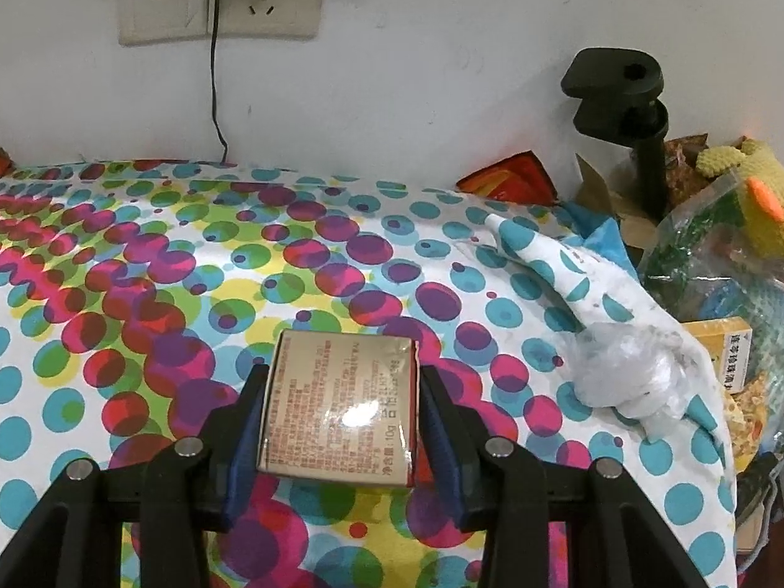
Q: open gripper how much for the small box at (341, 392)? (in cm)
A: 4.0
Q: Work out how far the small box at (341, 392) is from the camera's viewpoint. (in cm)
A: 10.0
